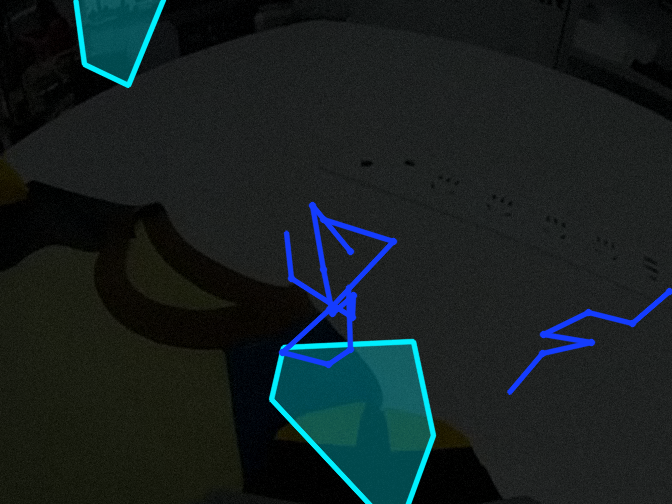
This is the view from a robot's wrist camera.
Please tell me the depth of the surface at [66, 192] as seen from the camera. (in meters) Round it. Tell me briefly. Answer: Approximately 0.24 metres.
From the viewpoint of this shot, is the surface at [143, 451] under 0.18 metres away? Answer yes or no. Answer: Yes.
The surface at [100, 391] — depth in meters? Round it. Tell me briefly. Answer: The camera is 0.13 metres from the surface at [100, 391].
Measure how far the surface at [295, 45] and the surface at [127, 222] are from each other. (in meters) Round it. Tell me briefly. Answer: Just about 0.51 metres.
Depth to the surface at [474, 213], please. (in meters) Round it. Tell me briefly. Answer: It's roughly 0.23 metres from the lens.
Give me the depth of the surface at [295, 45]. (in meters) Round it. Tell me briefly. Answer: I'd estimate 0.57 metres.
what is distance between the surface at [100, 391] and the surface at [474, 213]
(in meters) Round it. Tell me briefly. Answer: Roughly 0.24 metres.
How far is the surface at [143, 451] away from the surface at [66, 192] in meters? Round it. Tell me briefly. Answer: 0.23 metres
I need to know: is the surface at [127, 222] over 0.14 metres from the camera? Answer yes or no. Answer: Yes.
